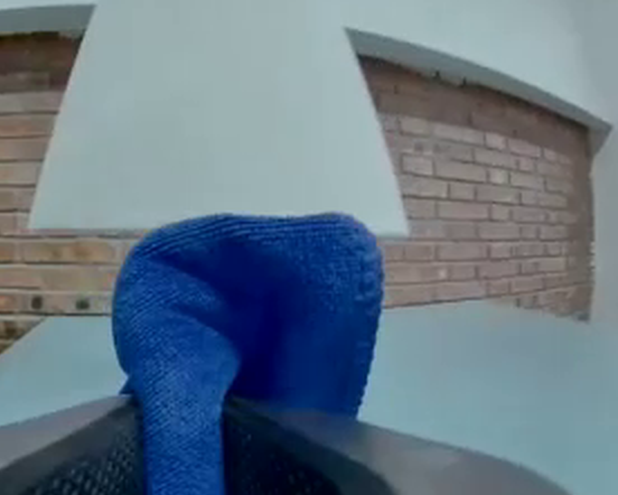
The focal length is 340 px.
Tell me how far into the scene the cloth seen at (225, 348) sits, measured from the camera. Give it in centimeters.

about 10.0 cm

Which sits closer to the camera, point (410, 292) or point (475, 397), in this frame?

point (475, 397)

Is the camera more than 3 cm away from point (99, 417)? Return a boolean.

true

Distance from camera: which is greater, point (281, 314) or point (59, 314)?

point (59, 314)

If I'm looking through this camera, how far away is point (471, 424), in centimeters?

about 37.5 cm

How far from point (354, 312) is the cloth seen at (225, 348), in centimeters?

about 4.0 cm

